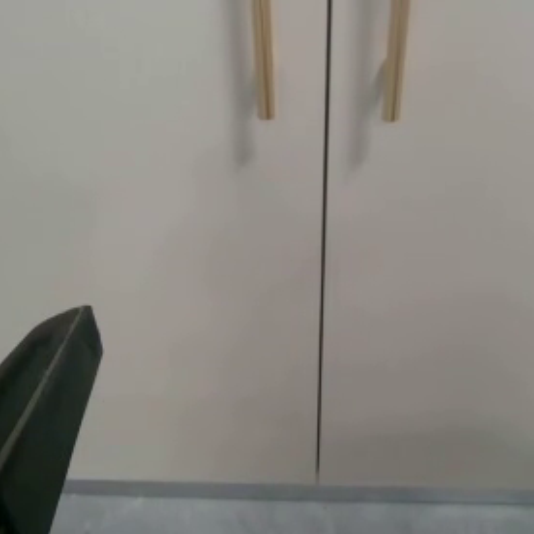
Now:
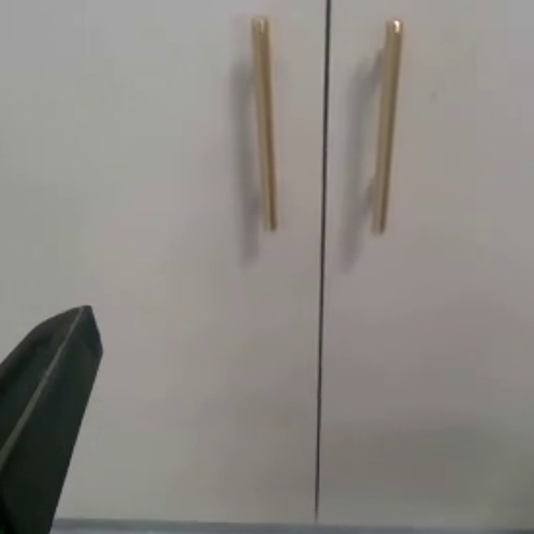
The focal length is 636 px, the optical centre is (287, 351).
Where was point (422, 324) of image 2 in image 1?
[437, 242]
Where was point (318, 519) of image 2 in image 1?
[319, 480]
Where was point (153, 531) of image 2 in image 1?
[143, 496]
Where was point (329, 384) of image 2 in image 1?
[333, 316]
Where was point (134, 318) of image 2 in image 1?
[115, 238]
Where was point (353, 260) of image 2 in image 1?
[360, 163]
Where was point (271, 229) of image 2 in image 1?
[268, 122]
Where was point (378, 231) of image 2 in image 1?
[389, 123]
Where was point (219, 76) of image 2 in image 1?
out of view
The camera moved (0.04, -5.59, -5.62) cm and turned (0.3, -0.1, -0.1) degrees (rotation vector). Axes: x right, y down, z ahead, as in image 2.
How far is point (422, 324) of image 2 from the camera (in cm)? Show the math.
Match in image 1: (437, 242)
Lens distortion: small
Corrected for the turn = (437, 242) rotated by (-0.3, 0.1, 0.1) degrees = (438, 246)
Shift in y = 246 - 324 = -78 px
Pixels from centre = 246 - 351 = -105 px
Depth = (focal length · move down - pixels from centre · move ahead) / shift = (636 · (-5.59) - (-105) · (-5.62)) / (-78) = (-3555.24 - 590.1) / (-78) = -4145.34 / (-78) = 53.1 cm
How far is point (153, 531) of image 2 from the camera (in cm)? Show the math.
Match in image 1: (143, 496)
Lens distortion: small
Corrected for the turn = (143, 496) rotated by (-0.3, 0.1, 0.1) degrees = (144, 499)
Shift in y = 499 - 531 = -32 px
Pixels from centre = 499 - 351 = 148 px
Depth = (focal length · move down - pixels from centre · move ahead) / shift = (636 · (-5.59) - 148 · (-5.62)) / (-32) = (-3555.24 - (-831.76)) / (-32) = -2723.48 / (-32) = 85.1 cm
